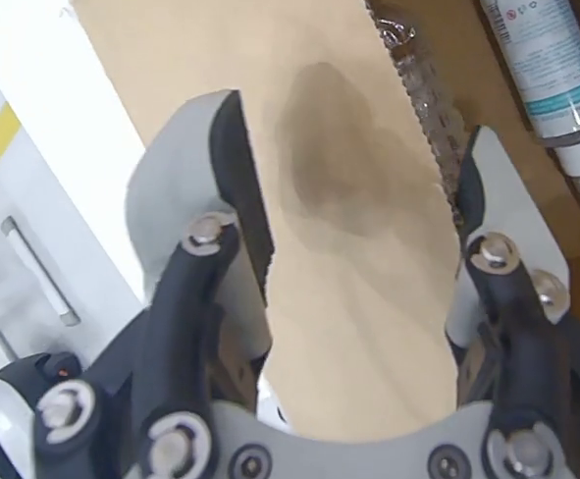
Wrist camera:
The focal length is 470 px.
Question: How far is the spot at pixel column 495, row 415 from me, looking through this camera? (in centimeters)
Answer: approx. 6.5 cm

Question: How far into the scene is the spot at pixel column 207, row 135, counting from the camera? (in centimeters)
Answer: approx. 9.1 cm

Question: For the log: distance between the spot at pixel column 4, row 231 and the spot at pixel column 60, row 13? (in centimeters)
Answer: approx. 172.4 cm

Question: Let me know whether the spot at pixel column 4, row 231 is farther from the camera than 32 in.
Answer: yes

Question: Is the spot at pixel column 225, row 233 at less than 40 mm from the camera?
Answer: no

